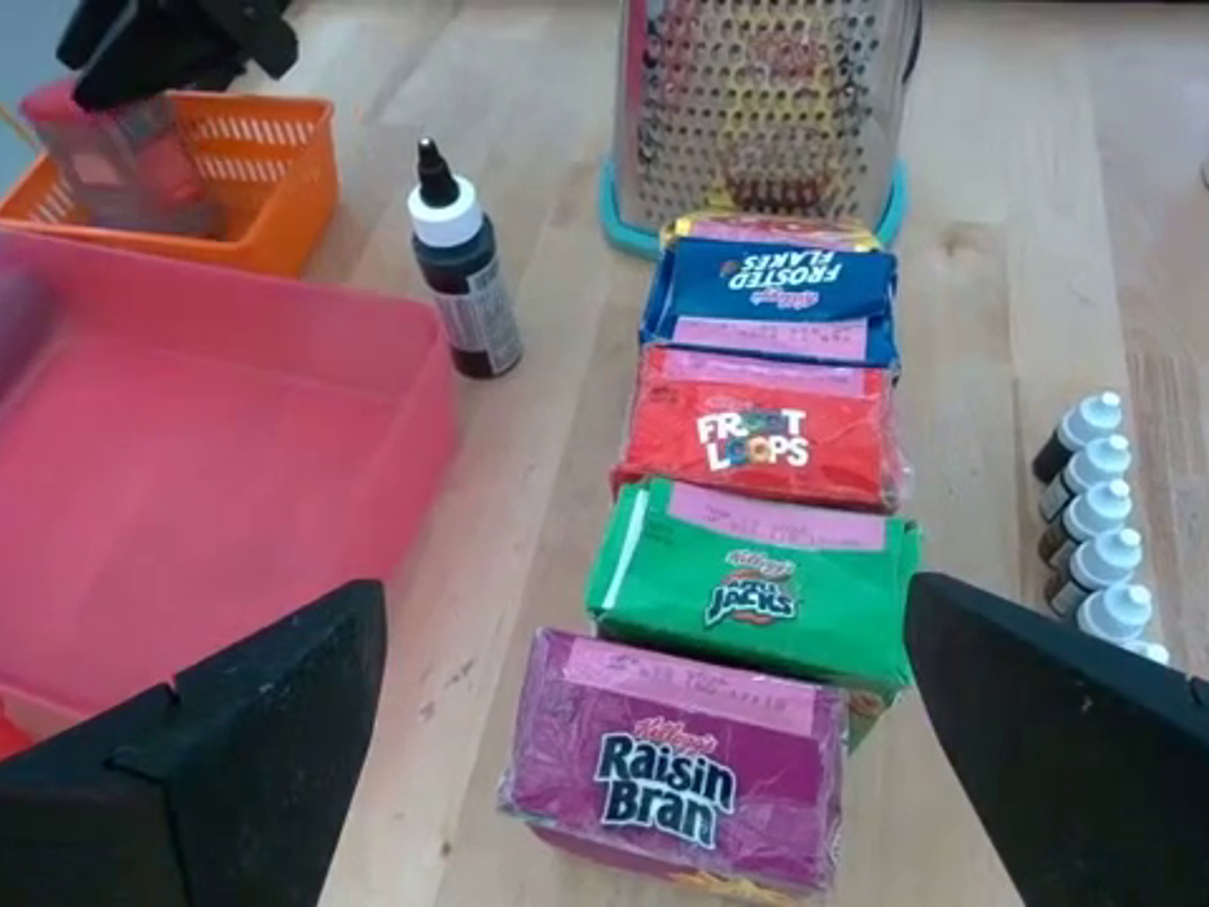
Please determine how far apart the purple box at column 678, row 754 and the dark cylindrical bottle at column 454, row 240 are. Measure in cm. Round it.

22 cm.

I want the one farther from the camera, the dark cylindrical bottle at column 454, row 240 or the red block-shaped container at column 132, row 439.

The red block-shaped container.

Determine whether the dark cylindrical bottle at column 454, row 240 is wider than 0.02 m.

Yes.

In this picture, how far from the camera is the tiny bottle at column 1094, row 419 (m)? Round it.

0.30 m.

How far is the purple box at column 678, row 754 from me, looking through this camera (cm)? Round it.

17 cm.

